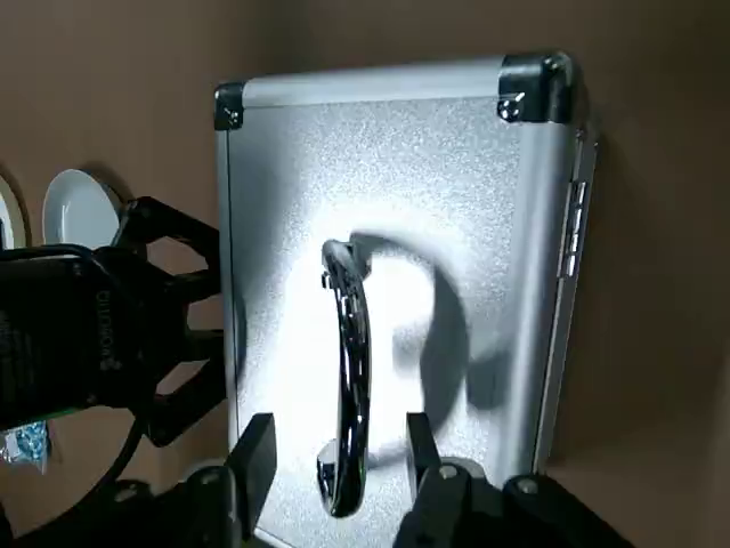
Depth of the curved handle @ (348,365) from the viewer?
Its depth is about 15.8 centimetres.
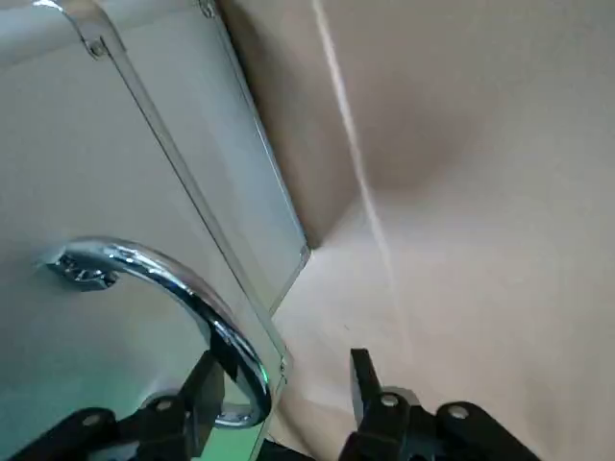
Depth of the point at (299,445) from the viewer?
Its depth is about 85.5 centimetres.
